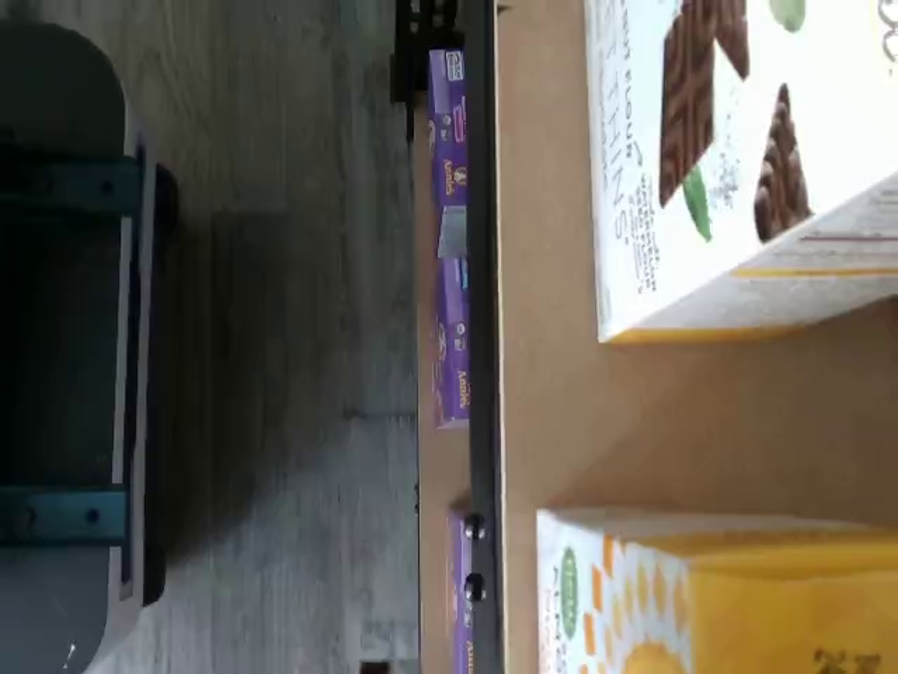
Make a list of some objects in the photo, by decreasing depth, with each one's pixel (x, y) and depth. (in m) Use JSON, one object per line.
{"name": "purple box", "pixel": [446, 91], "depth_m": 0.735}
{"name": "purple box", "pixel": [452, 393], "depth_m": 0.712}
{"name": "purple box", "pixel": [460, 607], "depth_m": 0.695}
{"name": "white chocolate box", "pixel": [744, 153], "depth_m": 0.144}
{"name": "yellow box", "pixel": [620, 591], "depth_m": 0.143}

